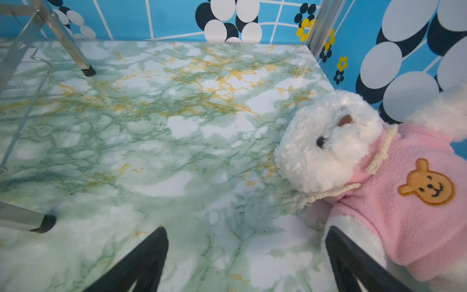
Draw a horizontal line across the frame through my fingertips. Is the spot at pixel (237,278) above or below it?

Below

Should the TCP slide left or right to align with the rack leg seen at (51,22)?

Left!

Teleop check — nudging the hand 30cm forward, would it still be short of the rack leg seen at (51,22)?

no

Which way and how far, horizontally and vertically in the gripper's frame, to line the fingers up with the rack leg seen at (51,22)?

Left: 25.0cm, up: 12.3cm

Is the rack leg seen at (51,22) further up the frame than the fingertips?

Yes

